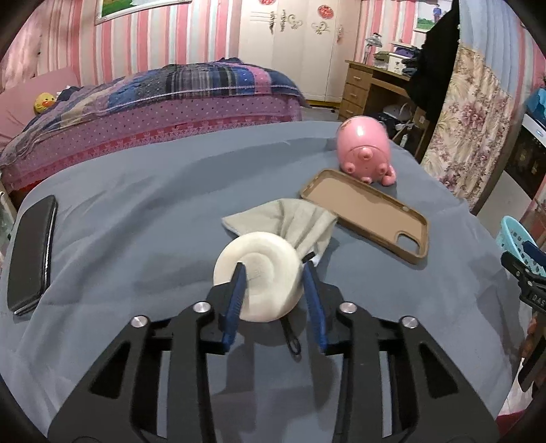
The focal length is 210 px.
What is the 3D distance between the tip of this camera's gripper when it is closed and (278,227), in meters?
0.04

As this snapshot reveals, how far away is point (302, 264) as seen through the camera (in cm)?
12.6

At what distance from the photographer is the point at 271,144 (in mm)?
262

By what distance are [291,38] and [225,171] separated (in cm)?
254.1

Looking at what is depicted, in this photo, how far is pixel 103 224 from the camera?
0.15 meters

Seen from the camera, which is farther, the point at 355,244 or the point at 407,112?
the point at 407,112

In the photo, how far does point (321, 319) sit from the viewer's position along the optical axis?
0.233ft

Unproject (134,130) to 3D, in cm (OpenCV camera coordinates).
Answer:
(-66.7, -42.2, 79.9)

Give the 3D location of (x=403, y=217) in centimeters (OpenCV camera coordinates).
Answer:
(15.1, 0.0, 21.0)

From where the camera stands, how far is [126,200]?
17.2 centimetres

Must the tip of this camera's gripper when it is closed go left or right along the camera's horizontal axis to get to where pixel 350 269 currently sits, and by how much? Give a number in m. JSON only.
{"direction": "right", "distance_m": 0.064}

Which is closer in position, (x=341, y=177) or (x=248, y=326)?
(x=248, y=326)

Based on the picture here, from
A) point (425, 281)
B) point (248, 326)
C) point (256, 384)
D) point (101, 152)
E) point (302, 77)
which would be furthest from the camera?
point (302, 77)

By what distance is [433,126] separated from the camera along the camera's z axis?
109.0cm

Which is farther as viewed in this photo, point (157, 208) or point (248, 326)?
point (157, 208)

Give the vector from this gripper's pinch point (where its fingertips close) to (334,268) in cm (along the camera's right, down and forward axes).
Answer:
(5.0, 0.7, 3.0)

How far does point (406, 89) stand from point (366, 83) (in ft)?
1.91

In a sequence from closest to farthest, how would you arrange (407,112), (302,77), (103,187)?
(103,187), (407,112), (302,77)

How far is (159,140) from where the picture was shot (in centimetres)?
89.0

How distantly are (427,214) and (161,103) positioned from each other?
41.32 inches

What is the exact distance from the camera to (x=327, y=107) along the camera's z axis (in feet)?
8.22

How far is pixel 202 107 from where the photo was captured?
873 mm

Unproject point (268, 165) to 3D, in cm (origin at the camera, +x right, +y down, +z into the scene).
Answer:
(-0.5, -6.2, 24.9)

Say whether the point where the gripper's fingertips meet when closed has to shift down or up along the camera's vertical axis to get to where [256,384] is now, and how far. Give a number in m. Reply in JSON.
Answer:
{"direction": "down", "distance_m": 0.064}

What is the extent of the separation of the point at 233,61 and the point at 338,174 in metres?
2.31

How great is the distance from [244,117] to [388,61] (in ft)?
6.07

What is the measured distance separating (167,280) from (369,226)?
18.9 cm
